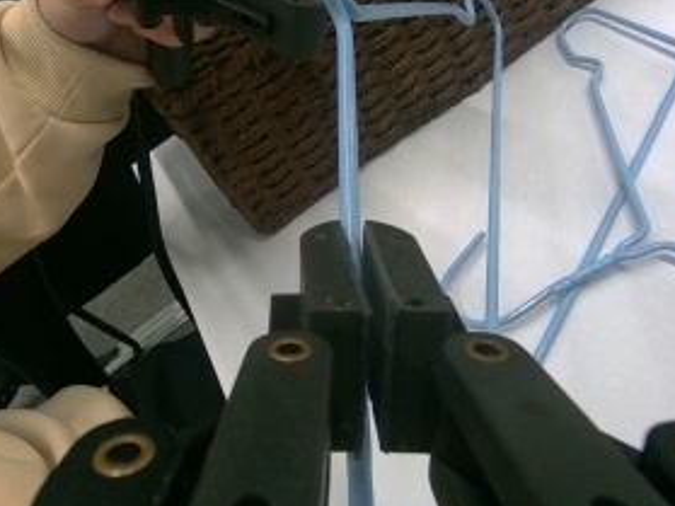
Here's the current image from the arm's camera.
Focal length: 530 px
### In this picture, how far from the camera is pixel 589,405 (cm)? Tell me briefly.
Roughly 22.1 cm from the viewpoint.

### Less than 50 cm between the lens and pixel 47,441?
Yes

### What depth would a depth sensor at the camera report for pixel 598,56 (cm)? Tell me briefly.
The depth is 35.3 cm.

### I want to know how far pixel 124,223 is from the camera. Give it in cm. Tell me briefly.
About 131.6 cm.

### What's the z-distance of pixel 603,301 from the camera (cm)? Tell me briefly.
About 24.7 cm.

### Distance of pixel 180,228 from the lens (cm)? Tell me briefly.
44.1 cm from the camera.

### What's the range from the camera to pixel 664,405 (cm)? Tell me briefly.
The camera is 21.0 cm from pixel 664,405.

